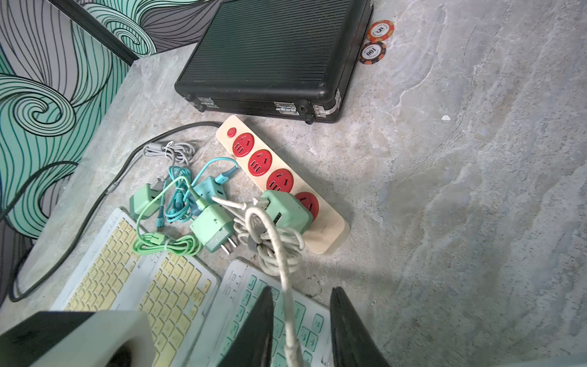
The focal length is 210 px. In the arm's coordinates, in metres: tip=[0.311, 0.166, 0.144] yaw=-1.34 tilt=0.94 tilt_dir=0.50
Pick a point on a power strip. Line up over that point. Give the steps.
Power strip: pixel (270, 172)
Going straight down, the gripper lands at: (347, 290)
Offset right in the picture ≈ -0.082 m
Offset up in the picture ≈ 0.127 m
Picture right, in the arm's axes = (cos(yaw), sin(yaw)) = (cos(-1.34), sin(-1.34)) = (0.229, -0.973)
Picture up, in the arm's axes = (-sin(yaw), cos(yaw)) = (0.973, 0.229)
Move = offset right × picture right + offset up × picture up = -0.082 × (0.229, -0.973) + 0.127 × (0.973, 0.229) = (0.105, 0.109) m
New position = tip + move = (0.311, 0.166) + (0.105, 0.109) = (0.416, 0.275) m
Length of the move = √(0.105² + 0.109²) = 0.151 m
Lined up before moving (within 0.02 m)? 0.151 ≥ 0.02, so no
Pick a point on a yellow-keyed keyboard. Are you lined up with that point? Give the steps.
Yellow-keyed keyboard: pixel (98, 289)
Going straight down, the gripper lands at: (347, 290)
Offset right in the picture ≈ -0.405 m
Offset up in the picture ≈ -0.006 m
Picture right, in the arm's axes = (cos(yaw), sin(yaw)) = (cos(-1.34), sin(-1.34)) = (0.229, -0.973)
Picture up, in the arm's axes = (-sin(yaw), cos(yaw)) = (0.973, 0.229)
Move = offset right × picture right + offset up × picture up = -0.405 × (0.229, -0.973) + (-0.006) × (0.973, 0.229) = (-0.099, 0.393) m
New position = tip + move = (0.311, 0.166) + (-0.099, 0.393) = (0.212, 0.559) m
Length of the move = √((-0.099)² + 0.393²) = 0.405 m
Lined up (within 0.02 m)? 0.405 ≥ 0.02, so no
